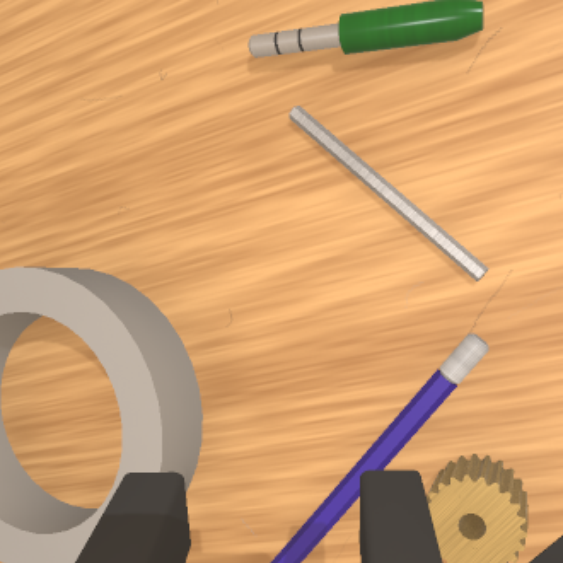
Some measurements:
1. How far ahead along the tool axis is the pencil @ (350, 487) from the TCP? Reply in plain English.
Along where the gripper points, the separation between its tips and the pencil @ (350, 487) is 7.6 cm.
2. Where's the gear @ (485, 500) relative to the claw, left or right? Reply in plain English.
The gear @ (485, 500) is positioned to the gripper's right.
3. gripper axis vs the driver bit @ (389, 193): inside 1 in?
no
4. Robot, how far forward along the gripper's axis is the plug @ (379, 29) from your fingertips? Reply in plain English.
Along the tool axis, the plug @ (379, 29) sits beyond the tool tip by 10.3 cm.
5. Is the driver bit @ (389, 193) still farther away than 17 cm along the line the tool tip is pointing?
no
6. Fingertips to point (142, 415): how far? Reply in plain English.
From the end effector fingertips to point (142, 415) it is 10.2 cm.
